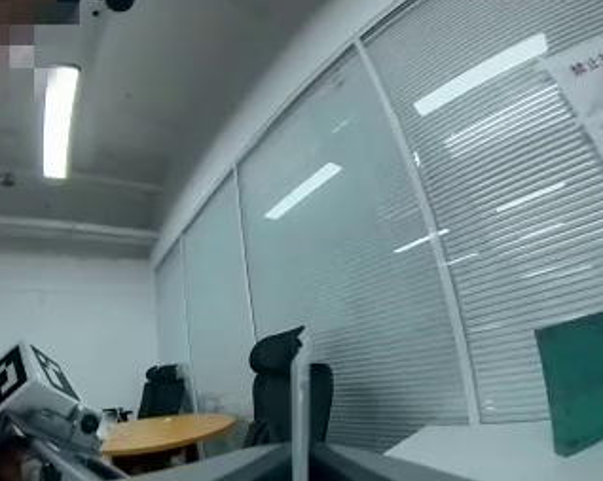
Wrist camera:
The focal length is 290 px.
Question: Verify: the spot at (330,267) has smaller depth from the camera than the spot at (122,320).
Answer: yes

Question: Quick check: how far is the spot at (401,309) from the spot at (330,267)? Use a full sentence.
Answer: The spot at (401,309) and the spot at (330,267) are 0.39 meters apart.

Question: Depth-wise, which is further back, the spot at (401,309) or the spot at (133,353)? Use a full sentence.
Answer: Of the spot at (401,309) and the spot at (133,353), the camera is farther from the spot at (133,353).

Question: What's the straight distance from the spot at (133,353) over to the spot at (516,211)? Use a full sentence.
Answer: The distance from the spot at (133,353) to the spot at (516,211) is 4.02 meters.

Question: Is it the spot at (171,339) or the spot at (420,305) that's closer to the camera? Use a full sentence.
Answer: Between the spot at (420,305) and the spot at (171,339), the nearer to the camera turns out to be the spot at (420,305).

Question: So is the spot at (516,211) further from the camera than 0.3 meters, would you say?
Answer: yes

